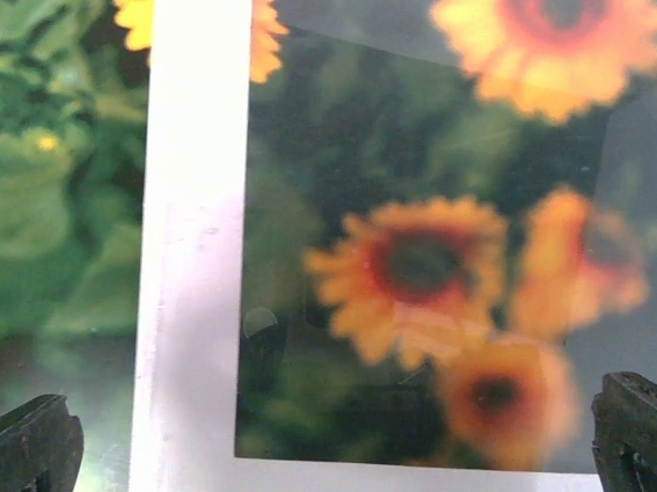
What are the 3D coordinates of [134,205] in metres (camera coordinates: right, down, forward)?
(-0.049, -0.010, 0.122)

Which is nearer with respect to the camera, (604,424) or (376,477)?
(604,424)

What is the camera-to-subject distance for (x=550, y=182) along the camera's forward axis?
0.122 metres

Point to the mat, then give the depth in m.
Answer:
[189,264], 0.121 m

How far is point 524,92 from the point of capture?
124 mm

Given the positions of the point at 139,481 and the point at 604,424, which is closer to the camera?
the point at 604,424

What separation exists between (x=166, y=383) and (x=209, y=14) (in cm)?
9.4

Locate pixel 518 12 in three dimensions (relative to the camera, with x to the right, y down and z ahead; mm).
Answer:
(47, -58, 126)

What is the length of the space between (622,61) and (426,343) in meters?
0.084

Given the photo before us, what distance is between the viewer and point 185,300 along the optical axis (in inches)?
4.74

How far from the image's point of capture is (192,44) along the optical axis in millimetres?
125

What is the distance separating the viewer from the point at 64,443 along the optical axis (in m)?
0.082

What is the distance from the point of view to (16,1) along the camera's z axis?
126 millimetres

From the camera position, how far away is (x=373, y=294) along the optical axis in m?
0.120

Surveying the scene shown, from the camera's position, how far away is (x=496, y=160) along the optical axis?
0.123 metres

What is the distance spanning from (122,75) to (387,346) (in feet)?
0.313

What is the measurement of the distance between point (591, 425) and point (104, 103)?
13.0 centimetres
